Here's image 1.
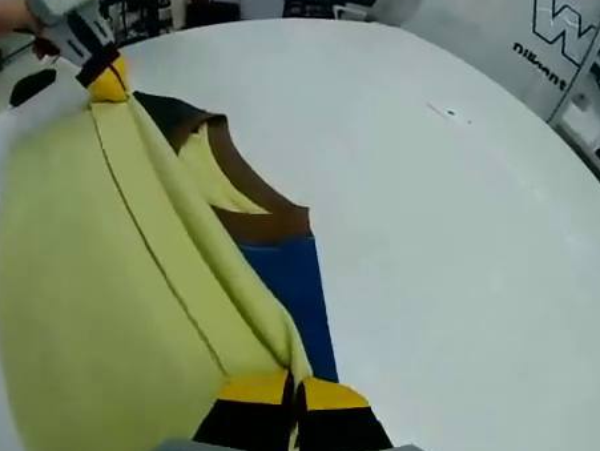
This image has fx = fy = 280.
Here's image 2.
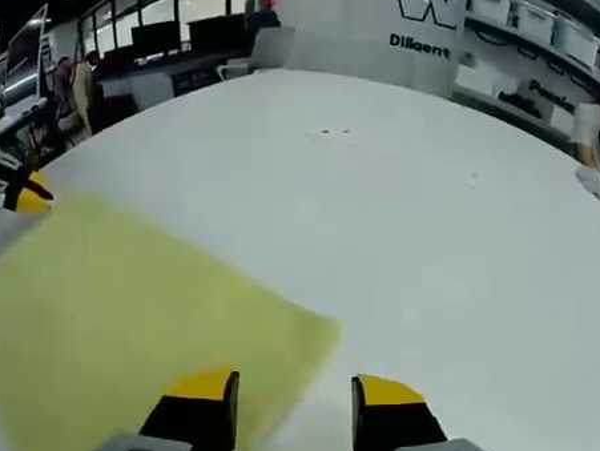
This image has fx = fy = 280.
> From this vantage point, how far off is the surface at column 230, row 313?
170 mm.
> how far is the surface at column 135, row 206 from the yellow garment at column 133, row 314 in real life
142 mm.
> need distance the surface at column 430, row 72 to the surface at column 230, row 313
2606 mm.
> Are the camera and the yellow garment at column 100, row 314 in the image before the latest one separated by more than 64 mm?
Yes.
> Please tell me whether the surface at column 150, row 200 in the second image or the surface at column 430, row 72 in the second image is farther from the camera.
The surface at column 430, row 72 in the second image.
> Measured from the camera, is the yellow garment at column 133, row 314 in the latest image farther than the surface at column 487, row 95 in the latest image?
No.
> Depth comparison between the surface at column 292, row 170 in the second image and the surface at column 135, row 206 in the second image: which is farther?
The surface at column 292, row 170 in the second image.
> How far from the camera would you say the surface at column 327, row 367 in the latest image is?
144 mm.
